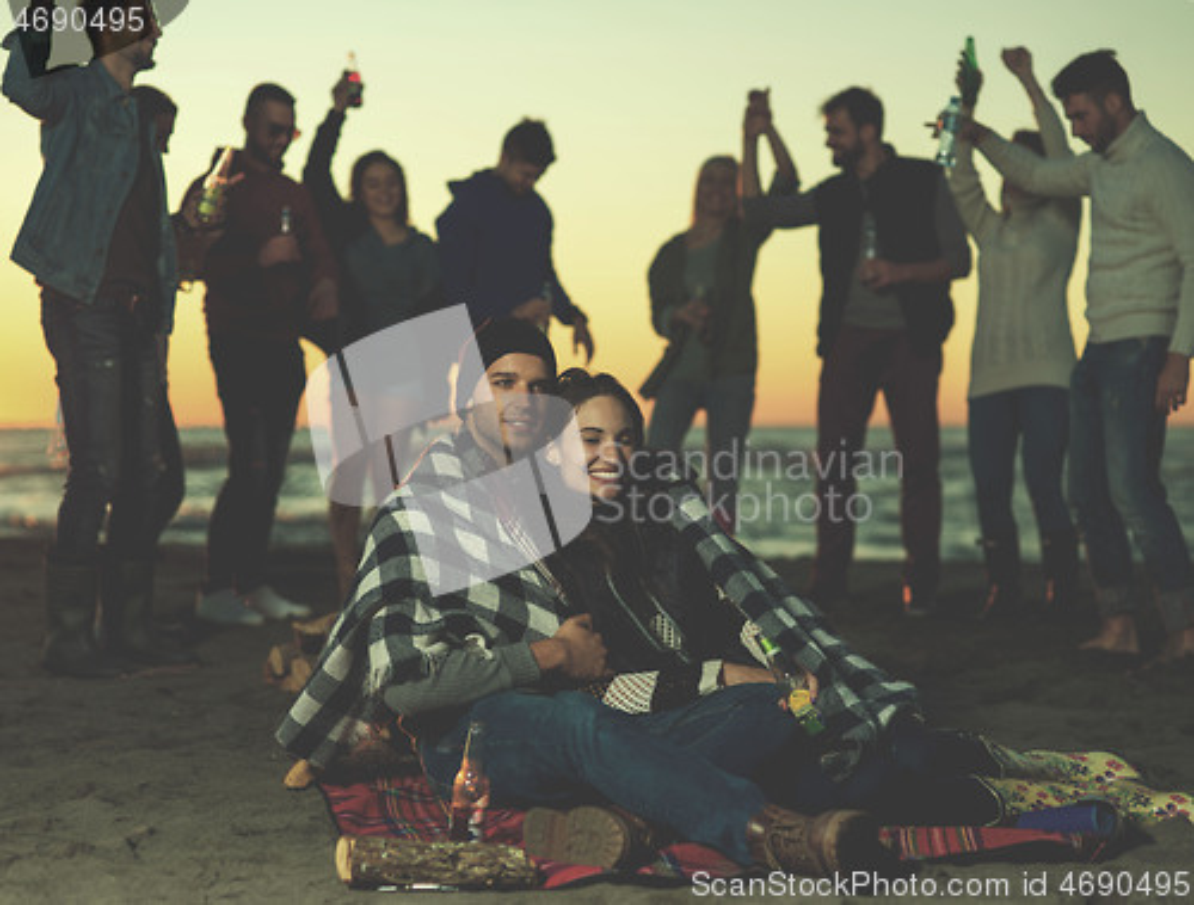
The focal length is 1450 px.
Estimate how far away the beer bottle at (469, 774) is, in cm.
303.5
